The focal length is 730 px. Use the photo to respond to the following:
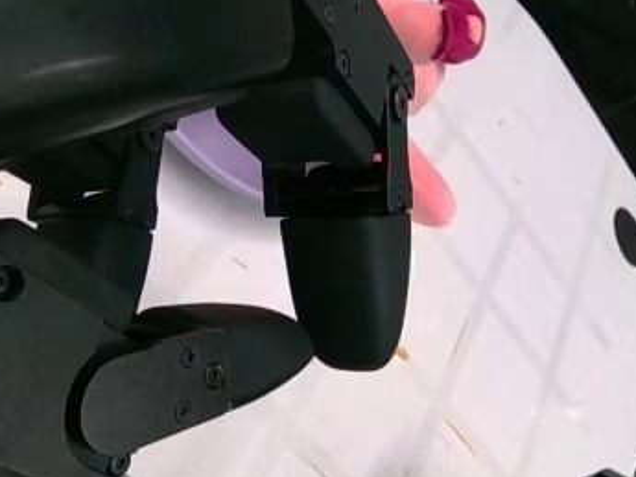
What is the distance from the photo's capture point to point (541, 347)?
55.3 cm

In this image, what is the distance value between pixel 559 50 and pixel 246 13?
1081mm

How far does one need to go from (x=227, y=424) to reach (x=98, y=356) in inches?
9.74

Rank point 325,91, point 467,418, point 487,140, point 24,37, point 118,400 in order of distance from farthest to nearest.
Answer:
point 487,140 → point 467,418 → point 325,91 → point 118,400 → point 24,37

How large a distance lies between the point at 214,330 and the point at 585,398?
1.719 feet

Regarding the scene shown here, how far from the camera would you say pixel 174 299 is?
335mm

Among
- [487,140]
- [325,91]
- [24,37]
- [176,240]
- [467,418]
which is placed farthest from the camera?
[487,140]

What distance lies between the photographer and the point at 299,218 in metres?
0.153

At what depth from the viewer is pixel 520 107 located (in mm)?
636

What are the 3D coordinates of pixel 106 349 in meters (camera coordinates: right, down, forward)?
(-0.030, 0.016, 0.103)

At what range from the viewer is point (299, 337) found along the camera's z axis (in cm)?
14.8

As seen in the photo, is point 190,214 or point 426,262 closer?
point 190,214

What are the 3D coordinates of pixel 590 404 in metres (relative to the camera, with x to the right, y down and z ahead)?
(0.217, 0.132, 0.582)

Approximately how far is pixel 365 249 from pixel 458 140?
417mm

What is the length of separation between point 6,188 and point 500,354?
0.350 meters

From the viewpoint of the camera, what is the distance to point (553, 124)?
67.5cm

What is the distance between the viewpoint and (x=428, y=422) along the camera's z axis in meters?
0.441

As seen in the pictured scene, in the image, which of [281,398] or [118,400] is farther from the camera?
[281,398]

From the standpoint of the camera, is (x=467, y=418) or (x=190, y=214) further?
(x=467, y=418)

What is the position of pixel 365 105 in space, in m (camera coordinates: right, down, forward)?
(0.009, -0.024, 0.132)

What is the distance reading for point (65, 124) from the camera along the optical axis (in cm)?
6.7

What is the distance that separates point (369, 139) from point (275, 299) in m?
0.247

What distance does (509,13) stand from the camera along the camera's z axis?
67.1 cm
